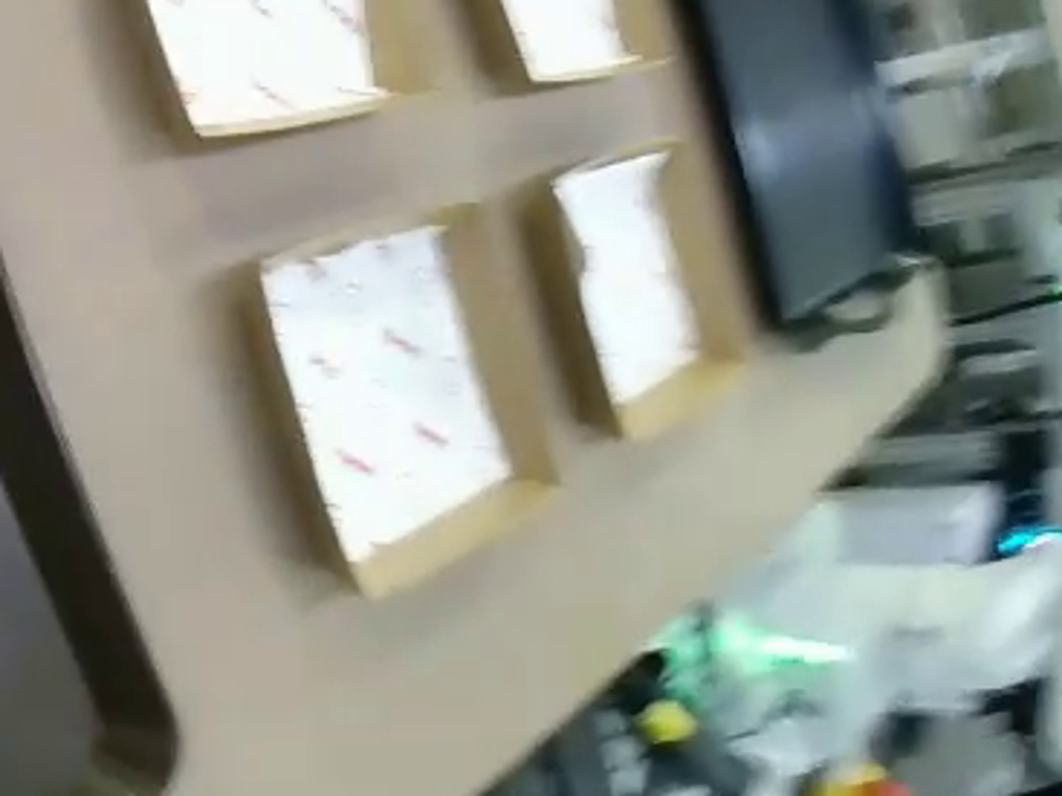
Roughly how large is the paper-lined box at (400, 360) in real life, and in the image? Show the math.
True size ≈ 14.9 cm
Edge pixels: (363, 235), (459, 557)
Apparent size = √((459 − 363)² + (557 − 235)²) = 336 px
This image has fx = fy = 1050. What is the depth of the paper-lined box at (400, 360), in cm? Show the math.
Depth = focal length × true size ÷ apparent size = 1050 × 14.9 ÷ 336 = 46.6 cm
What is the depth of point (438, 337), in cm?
48.2
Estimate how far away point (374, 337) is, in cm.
45.5
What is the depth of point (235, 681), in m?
0.41
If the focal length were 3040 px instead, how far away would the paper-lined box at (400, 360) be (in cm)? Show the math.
Depth = focal length × true size ÷ apparent size = 3040 × 14.9 ÷ 336 = 134.8 cm
